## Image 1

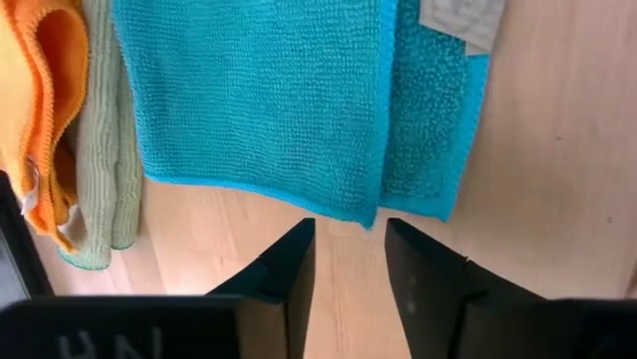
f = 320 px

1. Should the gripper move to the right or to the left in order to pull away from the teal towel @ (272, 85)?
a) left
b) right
b
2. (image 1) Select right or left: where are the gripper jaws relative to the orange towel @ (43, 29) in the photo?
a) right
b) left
a
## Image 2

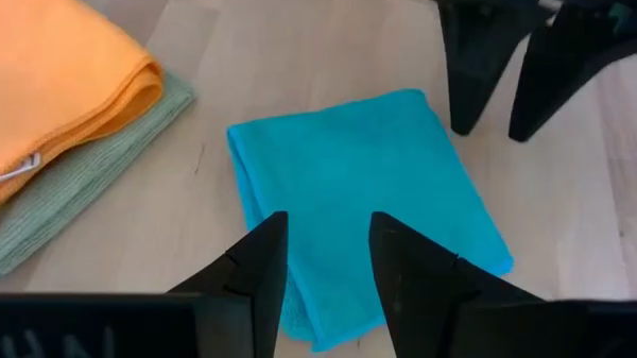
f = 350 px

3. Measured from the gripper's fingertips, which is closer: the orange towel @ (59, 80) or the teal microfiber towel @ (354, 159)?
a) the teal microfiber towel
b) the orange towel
a
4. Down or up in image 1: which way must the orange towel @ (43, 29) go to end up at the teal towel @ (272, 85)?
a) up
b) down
b
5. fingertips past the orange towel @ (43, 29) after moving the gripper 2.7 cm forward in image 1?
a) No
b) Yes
a
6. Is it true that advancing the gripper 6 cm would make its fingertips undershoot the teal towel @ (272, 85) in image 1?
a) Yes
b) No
b
